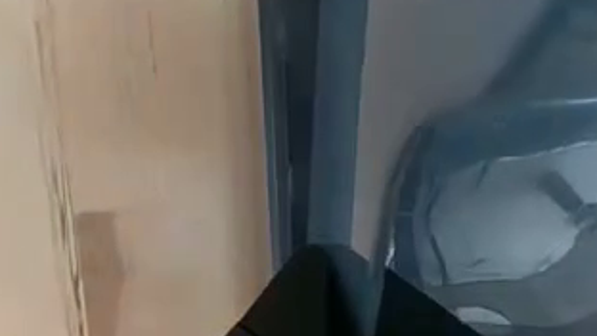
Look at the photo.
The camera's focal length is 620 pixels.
For this image, determine the depth of the spot at (217,29). approx. 0.19 metres
Measure how far the spot at (207,178) and the spot at (217,29) are from each other. approx. 0.05 metres
Does the spot at (320,298) sit beyond the 0.04 metres mark from the camera? Return a boolean. true
